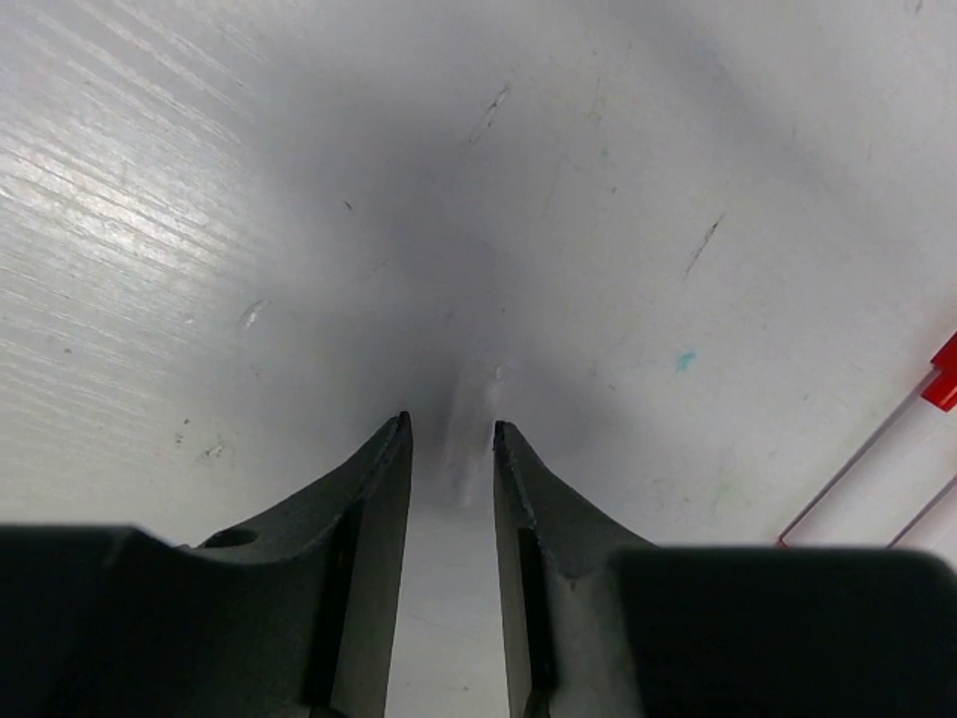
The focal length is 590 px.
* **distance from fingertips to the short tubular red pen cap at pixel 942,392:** 15.9cm
